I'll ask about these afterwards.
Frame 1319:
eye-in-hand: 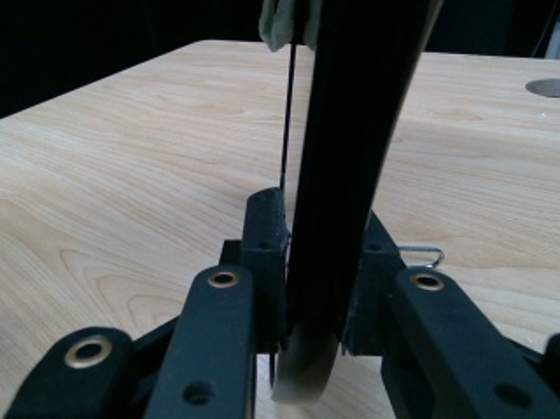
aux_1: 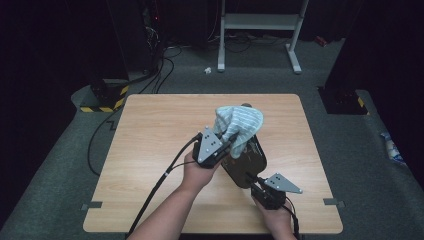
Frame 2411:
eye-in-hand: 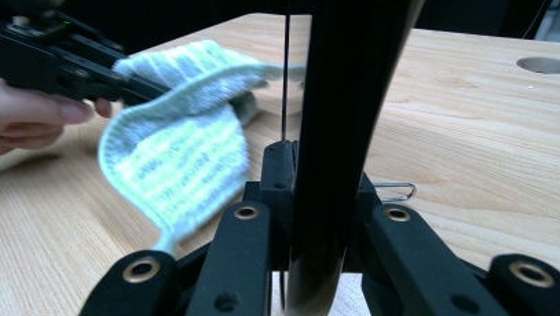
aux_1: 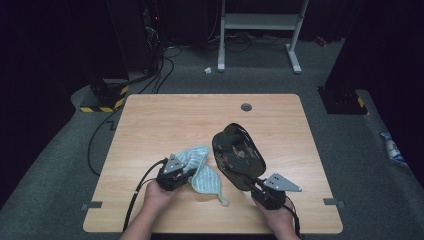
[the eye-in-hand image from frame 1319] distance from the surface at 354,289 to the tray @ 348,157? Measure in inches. approximately 1.2 inches
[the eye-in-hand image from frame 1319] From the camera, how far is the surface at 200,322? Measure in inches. approximately 2.4 inches
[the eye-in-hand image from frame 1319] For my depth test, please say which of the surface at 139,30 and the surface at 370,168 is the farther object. the surface at 139,30
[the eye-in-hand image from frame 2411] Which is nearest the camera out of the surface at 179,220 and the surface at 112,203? the surface at 179,220
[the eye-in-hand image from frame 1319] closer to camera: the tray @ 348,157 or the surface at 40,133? the tray @ 348,157
